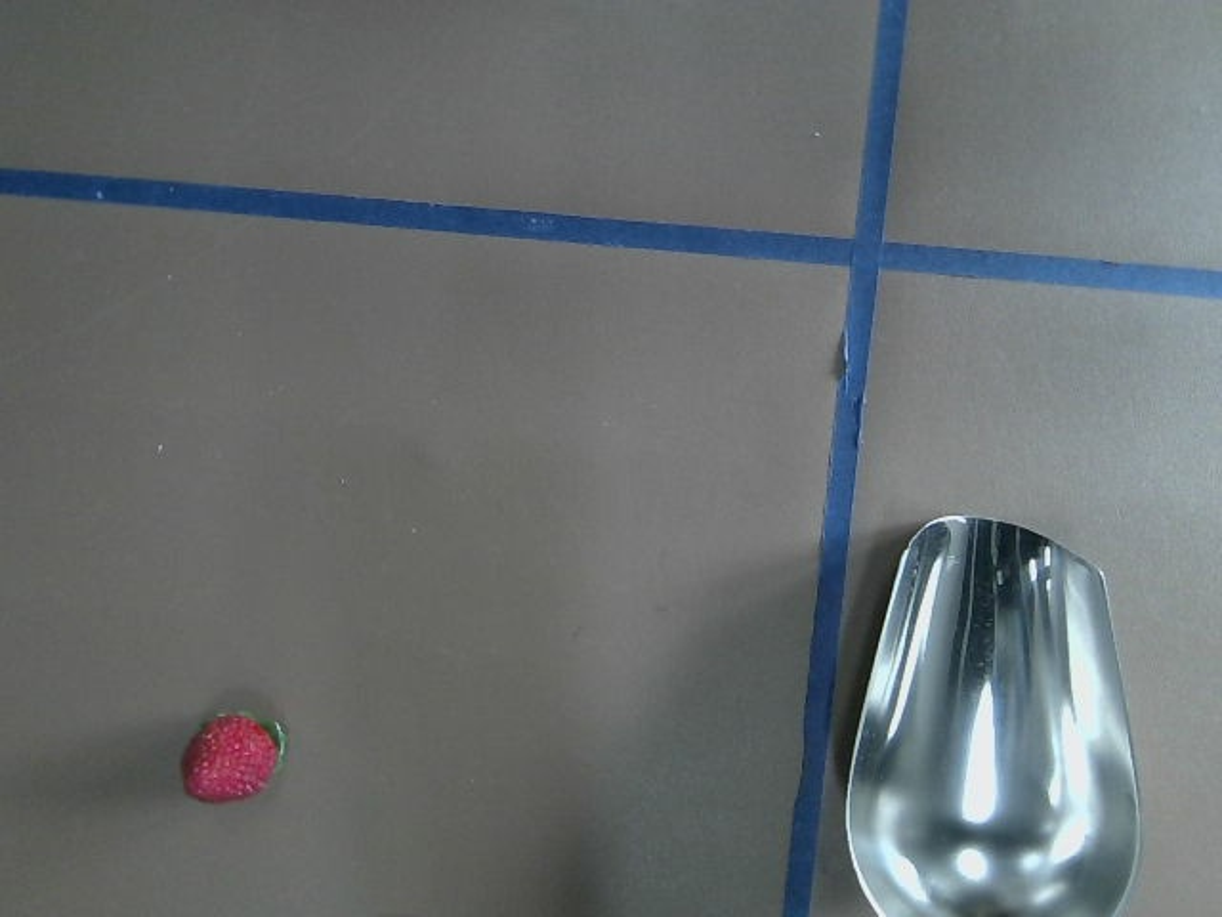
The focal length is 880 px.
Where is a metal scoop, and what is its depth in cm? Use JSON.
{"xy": [993, 734], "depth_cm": 31.0}
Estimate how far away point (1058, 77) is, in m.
0.318
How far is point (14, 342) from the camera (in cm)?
33.5
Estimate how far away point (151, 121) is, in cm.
32.9
